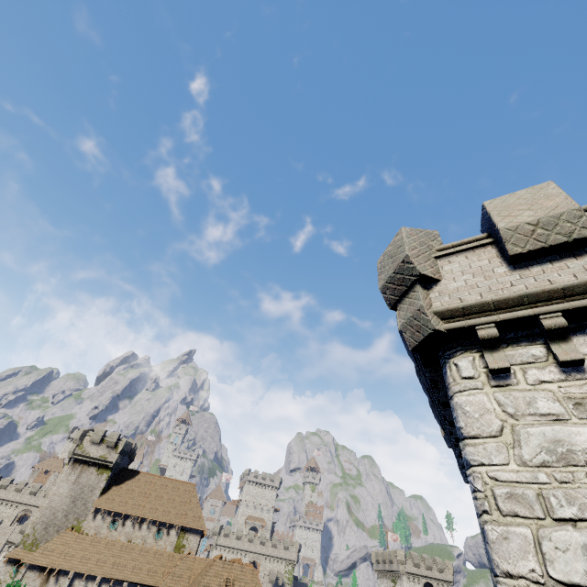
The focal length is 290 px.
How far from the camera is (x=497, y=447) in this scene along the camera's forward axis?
457 cm

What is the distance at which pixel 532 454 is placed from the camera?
4.33 meters

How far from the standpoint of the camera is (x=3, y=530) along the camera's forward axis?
5678 cm

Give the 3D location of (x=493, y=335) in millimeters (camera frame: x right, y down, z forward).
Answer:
(3707, 772, 5430)

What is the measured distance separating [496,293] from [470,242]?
6.02 feet

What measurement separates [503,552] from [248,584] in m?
36.4

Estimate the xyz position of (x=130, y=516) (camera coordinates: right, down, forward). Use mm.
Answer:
(-22118, 30342, 39875)

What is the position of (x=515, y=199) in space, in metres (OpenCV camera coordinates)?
(4.98, -2.11, 6.58)

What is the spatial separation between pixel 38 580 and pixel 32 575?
810 mm

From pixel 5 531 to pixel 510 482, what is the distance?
90.1m

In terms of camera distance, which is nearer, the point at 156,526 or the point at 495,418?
the point at 495,418

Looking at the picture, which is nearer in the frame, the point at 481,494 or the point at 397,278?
the point at 481,494

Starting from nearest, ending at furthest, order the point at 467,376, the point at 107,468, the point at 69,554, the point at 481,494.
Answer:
1. the point at 481,494
2. the point at 467,376
3. the point at 69,554
4. the point at 107,468

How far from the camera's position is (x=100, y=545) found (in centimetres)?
3616

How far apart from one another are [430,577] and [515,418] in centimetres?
7385

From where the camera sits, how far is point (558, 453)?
4207mm

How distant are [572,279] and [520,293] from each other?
0.85 m

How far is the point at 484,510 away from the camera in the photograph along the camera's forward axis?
424 centimetres

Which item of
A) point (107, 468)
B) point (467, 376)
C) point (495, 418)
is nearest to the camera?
point (495, 418)

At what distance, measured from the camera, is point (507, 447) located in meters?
4.52

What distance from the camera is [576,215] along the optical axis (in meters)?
5.65

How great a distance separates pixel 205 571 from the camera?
30.2 m

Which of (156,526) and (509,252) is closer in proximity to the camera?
(509,252)
